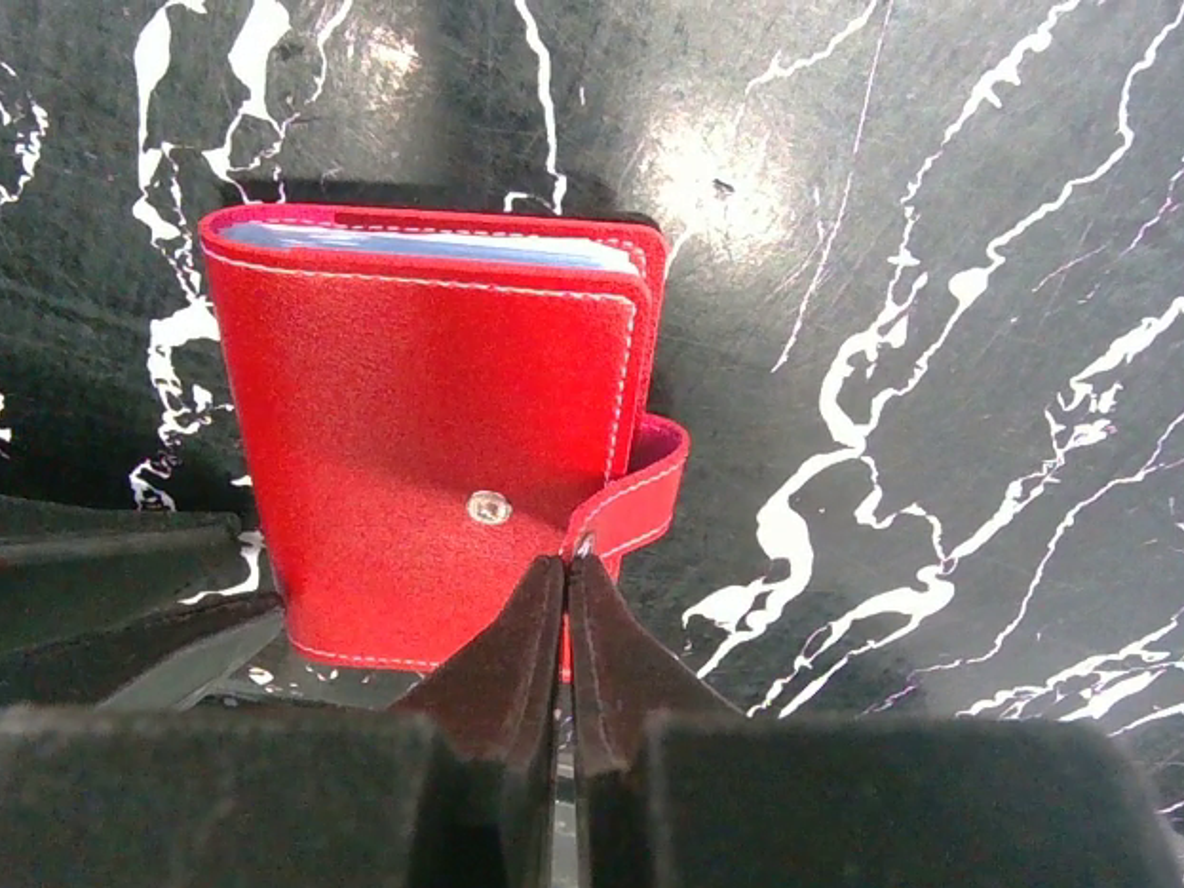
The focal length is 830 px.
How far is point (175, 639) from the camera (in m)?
0.157
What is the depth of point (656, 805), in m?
0.032
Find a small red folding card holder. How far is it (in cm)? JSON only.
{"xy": [441, 333], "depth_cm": 13.8}
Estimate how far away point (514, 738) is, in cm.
7.0
